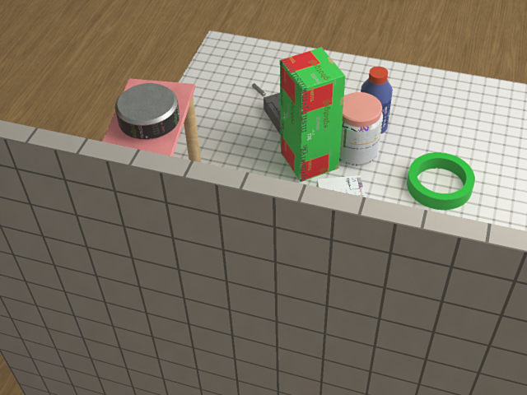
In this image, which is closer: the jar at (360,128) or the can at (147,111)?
the can
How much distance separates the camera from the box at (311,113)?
109.0 cm
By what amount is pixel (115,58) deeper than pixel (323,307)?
213.8 cm
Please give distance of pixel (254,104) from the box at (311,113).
24.7 cm
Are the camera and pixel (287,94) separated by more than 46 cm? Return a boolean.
true
